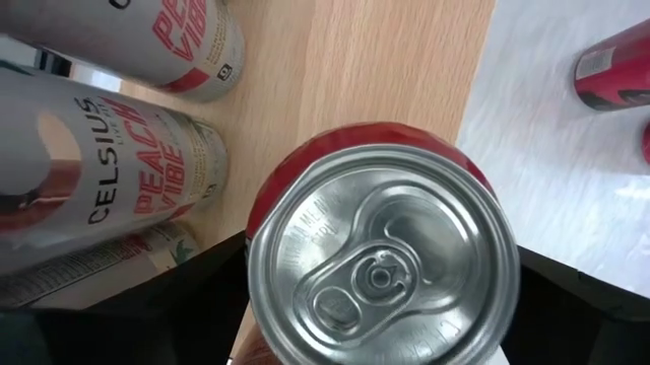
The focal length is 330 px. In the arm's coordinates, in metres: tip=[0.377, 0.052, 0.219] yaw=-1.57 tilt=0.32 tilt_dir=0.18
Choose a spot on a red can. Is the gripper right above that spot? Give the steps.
Red can: pixel (381, 248)
Going straight down, the gripper lands at: (358, 242)
Gap right in the image ≈ 0.004 m
Gap up in the image ≈ 0.006 m
Image right, in the arm's axes = (cos(yaw), sin(yaw)) = (cos(-1.57), sin(-1.57)) = (0.001, -1.000)
Image up, in the arm's axes = (-sin(yaw), cos(yaw)) = (1.000, 0.001)
Move = gap right × image right + gap up × image up = 0.004 × (0.001, -1.000) + 0.006 × (1.000, 0.001) = (0.006, -0.004) m
Goal = tip + move = (0.377, 0.052) + (0.006, -0.004) = (0.383, 0.048) m
Length of the move = √(0.006² + (-0.004)²) = 0.007 m
Lined up (within 0.02 m)? 0.007 < 0.02, so yes
